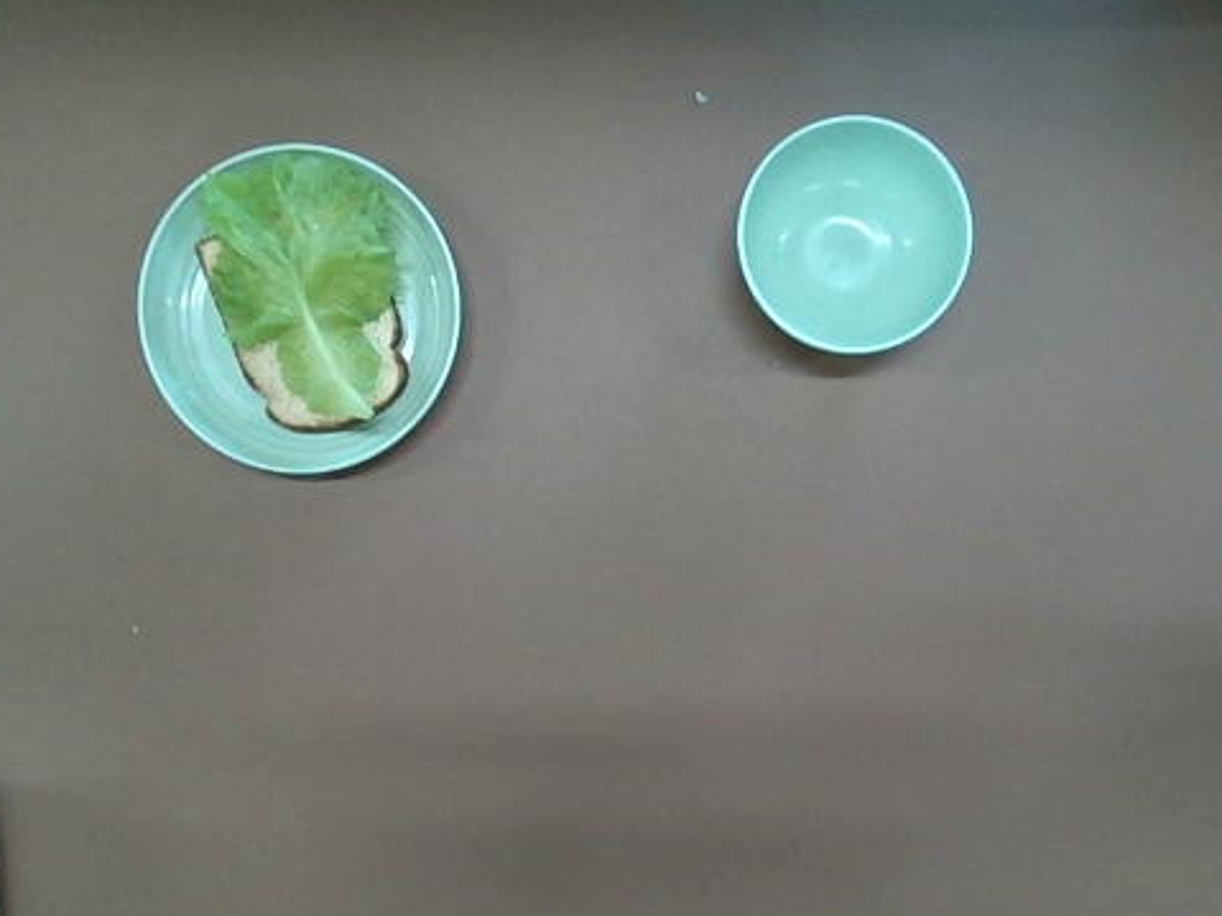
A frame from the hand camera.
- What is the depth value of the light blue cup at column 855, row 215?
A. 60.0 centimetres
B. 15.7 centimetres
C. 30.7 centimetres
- A
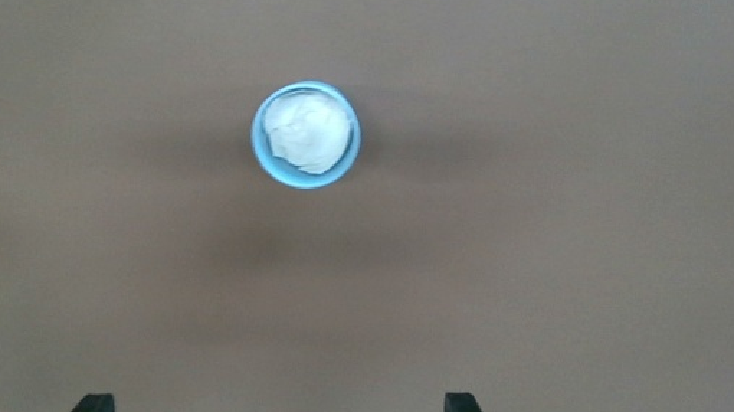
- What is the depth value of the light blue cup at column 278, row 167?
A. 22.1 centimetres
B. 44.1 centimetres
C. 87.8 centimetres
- B
